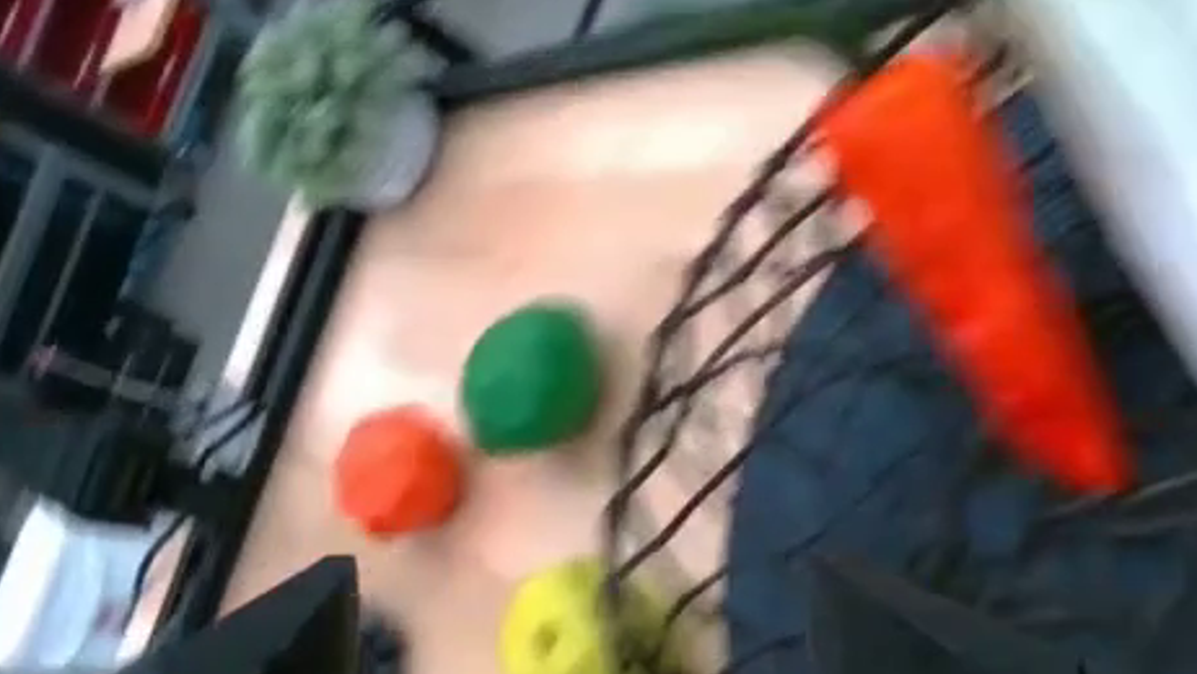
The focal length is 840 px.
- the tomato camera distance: 470 millimeters
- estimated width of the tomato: 78 millimeters
